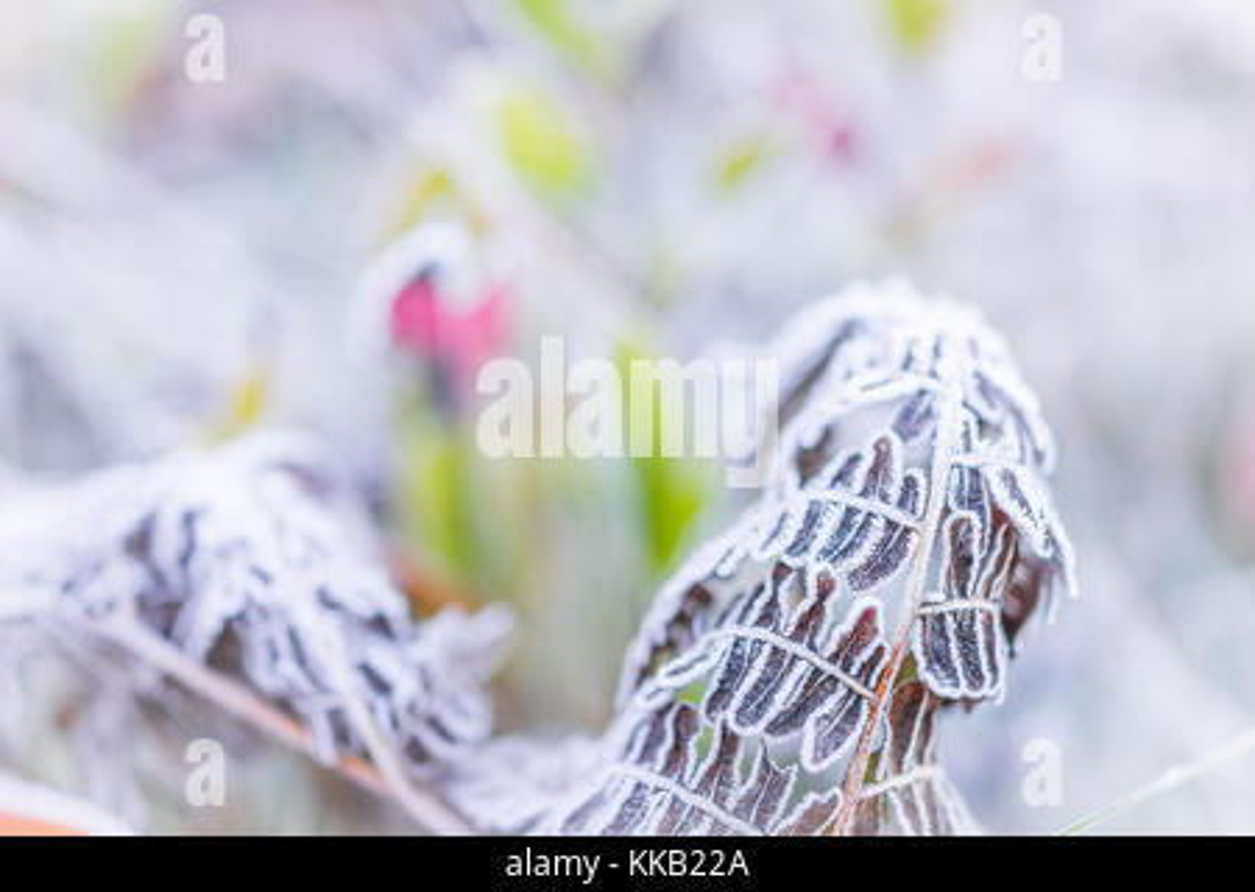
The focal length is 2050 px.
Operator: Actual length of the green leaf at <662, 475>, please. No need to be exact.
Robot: 5 cm
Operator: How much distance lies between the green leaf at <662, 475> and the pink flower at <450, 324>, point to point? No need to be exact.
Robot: 5 cm
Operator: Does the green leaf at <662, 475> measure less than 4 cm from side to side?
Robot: yes
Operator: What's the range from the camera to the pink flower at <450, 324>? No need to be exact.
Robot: 43 cm
